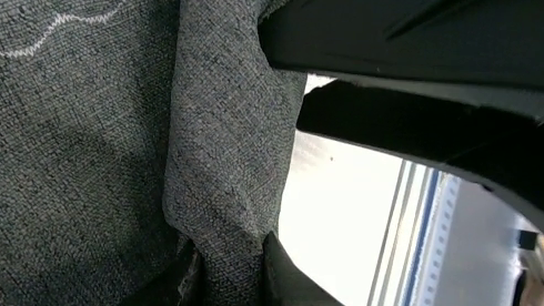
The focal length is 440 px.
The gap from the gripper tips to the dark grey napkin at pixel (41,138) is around seven centimetres.
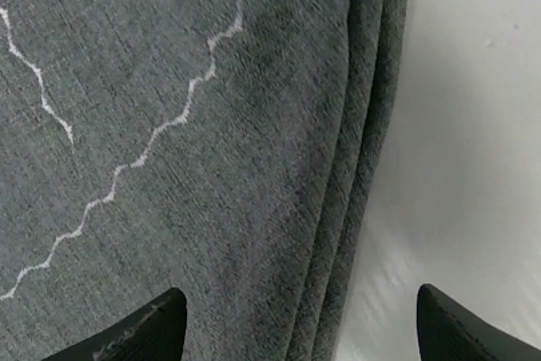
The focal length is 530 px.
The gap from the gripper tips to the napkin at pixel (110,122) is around nine centimetres.
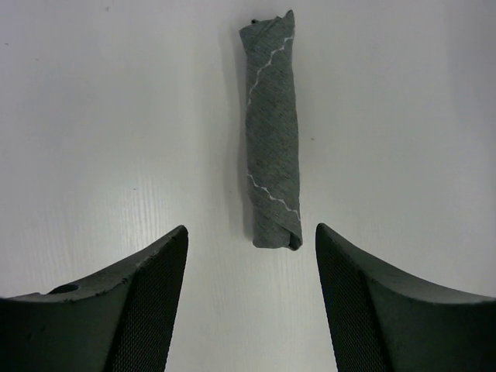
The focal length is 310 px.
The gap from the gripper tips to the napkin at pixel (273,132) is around eighteen centimetres.
